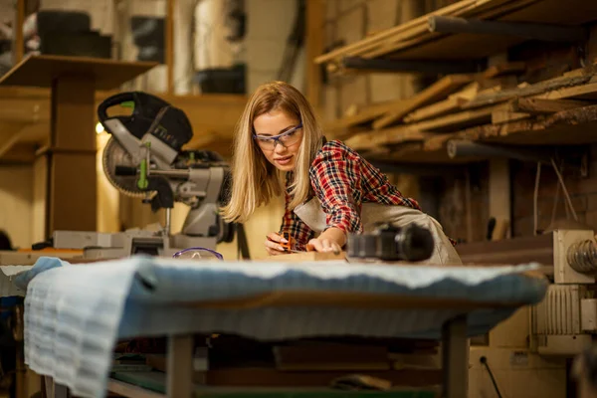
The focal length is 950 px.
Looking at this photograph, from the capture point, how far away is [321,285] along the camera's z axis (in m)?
1.67

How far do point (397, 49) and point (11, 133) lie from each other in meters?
4.25

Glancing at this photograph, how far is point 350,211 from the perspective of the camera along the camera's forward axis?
245 cm

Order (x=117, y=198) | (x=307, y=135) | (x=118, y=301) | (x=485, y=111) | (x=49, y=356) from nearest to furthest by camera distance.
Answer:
(x=118, y=301) → (x=49, y=356) → (x=307, y=135) → (x=485, y=111) → (x=117, y=198)

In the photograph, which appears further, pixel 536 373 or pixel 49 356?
pixel 536 373

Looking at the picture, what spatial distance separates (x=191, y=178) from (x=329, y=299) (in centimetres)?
246

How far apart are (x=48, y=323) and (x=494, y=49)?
3272 millimetres

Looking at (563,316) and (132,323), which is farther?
(563,316)

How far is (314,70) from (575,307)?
432 centimetres

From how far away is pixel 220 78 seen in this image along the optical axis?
7273 mm

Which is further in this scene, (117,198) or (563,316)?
(117,198)

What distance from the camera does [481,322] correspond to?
2.05 metres

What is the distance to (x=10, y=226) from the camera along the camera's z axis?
8789 millimetres

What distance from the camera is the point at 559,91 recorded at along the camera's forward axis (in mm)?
3627

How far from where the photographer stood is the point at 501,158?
193 inches

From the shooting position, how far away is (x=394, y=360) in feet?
6.66

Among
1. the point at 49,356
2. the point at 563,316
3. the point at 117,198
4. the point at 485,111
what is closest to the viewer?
the point at 49,356

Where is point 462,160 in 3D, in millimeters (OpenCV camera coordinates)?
(895, -210, 5203)

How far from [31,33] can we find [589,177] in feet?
14.0

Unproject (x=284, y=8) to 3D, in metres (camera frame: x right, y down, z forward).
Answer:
(-0.11, -1.49, 7.44)

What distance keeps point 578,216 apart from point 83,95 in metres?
2.52

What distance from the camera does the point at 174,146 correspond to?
4172 mm

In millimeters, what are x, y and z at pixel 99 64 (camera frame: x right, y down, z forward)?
(-972, -660, 4656)
